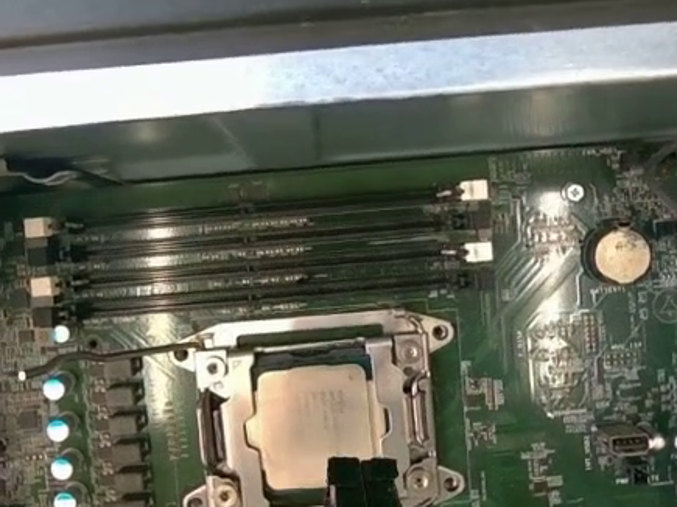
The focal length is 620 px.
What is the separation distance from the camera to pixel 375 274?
22.3 cm

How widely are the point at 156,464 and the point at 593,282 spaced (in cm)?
17.3

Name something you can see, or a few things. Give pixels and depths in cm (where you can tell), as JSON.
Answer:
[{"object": "thin wire locking lever", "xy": [122, 352]}, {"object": "cpu cover", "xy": [420, 402], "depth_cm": 22.0}]

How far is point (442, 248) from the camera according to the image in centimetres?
22.1

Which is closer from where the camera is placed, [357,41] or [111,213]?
[357,41]

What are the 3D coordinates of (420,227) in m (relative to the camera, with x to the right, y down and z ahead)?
(0.029, -0.009, 0.222)

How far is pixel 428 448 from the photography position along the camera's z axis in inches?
8.73

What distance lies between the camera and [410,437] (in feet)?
0.724

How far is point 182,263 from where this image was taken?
0.221 metres

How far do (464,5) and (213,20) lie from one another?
0.099 feet

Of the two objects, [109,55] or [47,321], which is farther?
[47,321]

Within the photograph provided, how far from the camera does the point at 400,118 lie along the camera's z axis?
152mm

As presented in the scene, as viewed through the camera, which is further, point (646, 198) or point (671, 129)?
point (646, 198)

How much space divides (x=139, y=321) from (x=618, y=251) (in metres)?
0.173

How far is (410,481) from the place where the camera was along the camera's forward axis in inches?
8.69

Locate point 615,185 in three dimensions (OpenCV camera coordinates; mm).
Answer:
(101, -25, 226)

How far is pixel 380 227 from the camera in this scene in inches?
8.74
